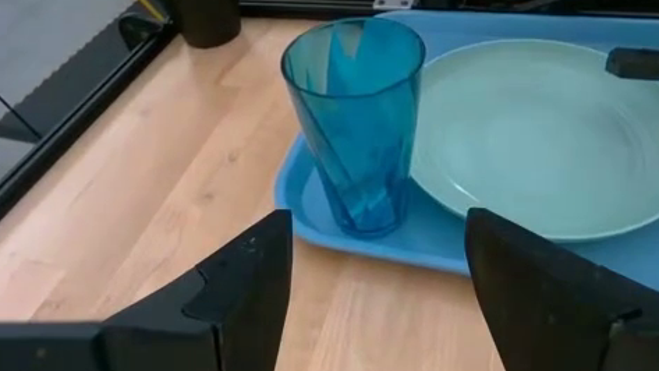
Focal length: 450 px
I'd like the real length of the cup @ (353, 62), please. Roughly is fine. Spell it out.
One hundred fifty-three millimetres

Can you see whether the plate @ (557, 144) or the cup @ (353, 62) is farther from the camera?
The plate

How much distance lies between the cup @ (353, 62) and the plate @ (557, 144), point to point? Roughly is fine. Spell it out.
Two hundred fifteen millimetres

